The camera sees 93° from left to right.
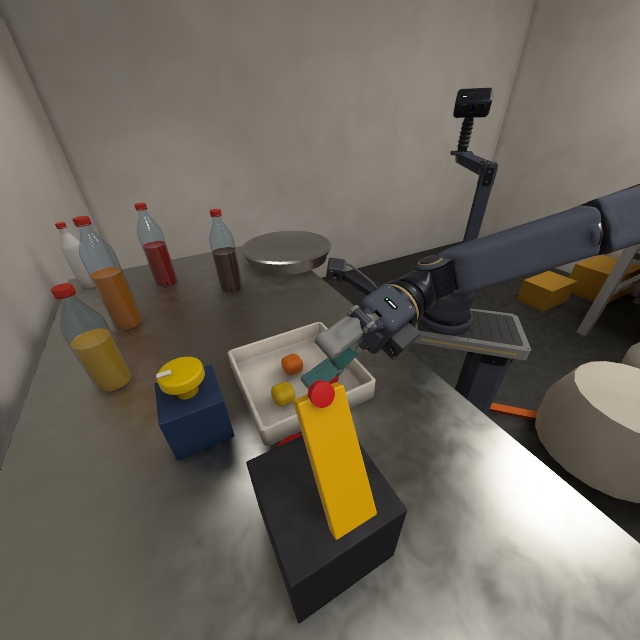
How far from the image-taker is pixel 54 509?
0.46m

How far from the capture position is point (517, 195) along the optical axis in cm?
336.8

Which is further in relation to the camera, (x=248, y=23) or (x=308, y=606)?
(x=248, y=23)

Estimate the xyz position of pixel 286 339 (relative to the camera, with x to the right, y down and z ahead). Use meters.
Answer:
(-0.082, 0.048, 0.738)

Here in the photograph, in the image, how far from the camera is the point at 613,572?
382 mm

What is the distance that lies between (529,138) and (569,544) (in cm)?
391.9

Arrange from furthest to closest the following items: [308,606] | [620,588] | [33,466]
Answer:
[33,466]
[620,588]
[308,606]

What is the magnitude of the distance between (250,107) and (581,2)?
2.92 metres

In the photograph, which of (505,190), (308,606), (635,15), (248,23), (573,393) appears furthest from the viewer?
(505,190)

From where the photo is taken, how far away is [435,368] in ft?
6.66

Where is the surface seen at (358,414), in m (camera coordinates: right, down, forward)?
(0.075, 0.185, 0.589)

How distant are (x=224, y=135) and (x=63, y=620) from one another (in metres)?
2.48

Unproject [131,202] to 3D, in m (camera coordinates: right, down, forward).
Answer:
(-1.305, -0.813, 2.089)

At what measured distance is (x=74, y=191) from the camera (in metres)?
1.79

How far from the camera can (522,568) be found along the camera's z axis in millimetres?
387

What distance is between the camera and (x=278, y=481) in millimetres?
356

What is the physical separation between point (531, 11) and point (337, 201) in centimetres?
250.7

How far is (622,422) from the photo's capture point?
3.912ft

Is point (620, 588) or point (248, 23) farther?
point (248, 23)

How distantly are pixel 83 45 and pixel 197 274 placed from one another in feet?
5.41

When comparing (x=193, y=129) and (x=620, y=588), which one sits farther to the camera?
(x=193, y=129)

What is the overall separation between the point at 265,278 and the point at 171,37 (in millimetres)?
1809

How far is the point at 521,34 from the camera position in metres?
2.87
